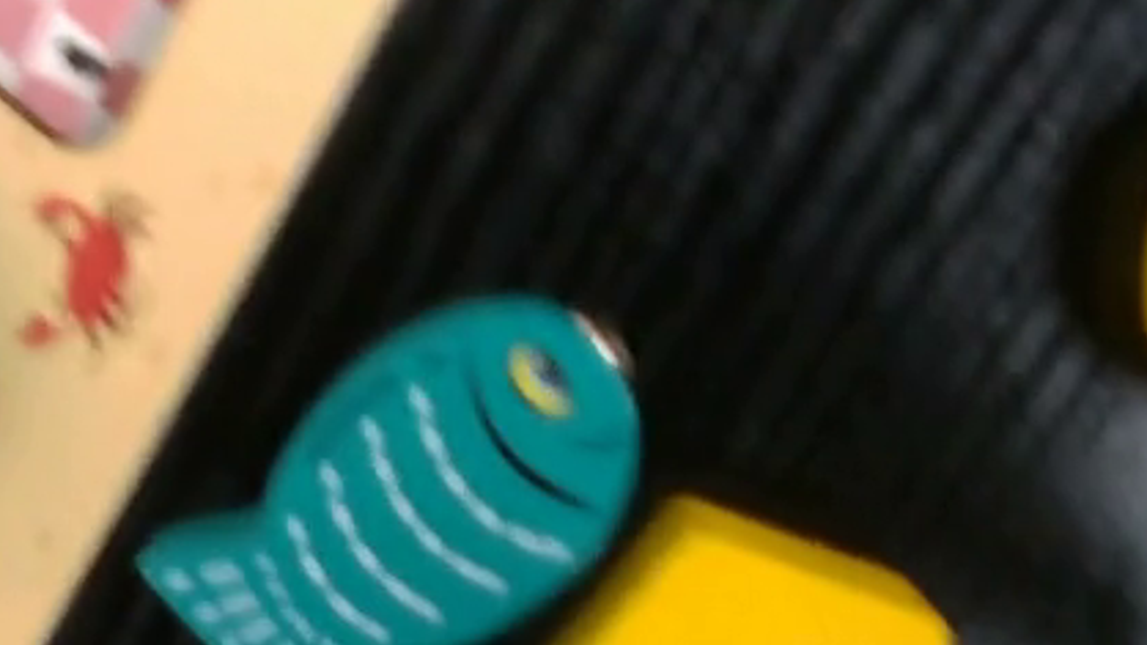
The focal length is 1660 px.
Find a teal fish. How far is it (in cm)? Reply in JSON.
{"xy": [456, 478], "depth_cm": 13.5}
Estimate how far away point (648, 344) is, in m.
0.14
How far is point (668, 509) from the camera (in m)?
0.14
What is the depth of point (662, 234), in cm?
13.8
